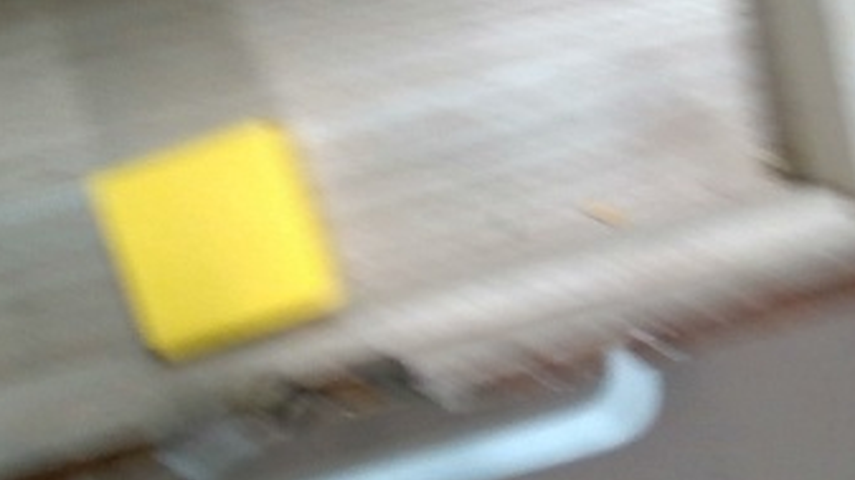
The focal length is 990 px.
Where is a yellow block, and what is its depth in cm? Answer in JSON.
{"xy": [209, 222], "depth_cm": 25.2}
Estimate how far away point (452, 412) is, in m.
0.283
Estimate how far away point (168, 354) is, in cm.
25.7
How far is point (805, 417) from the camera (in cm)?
44.3
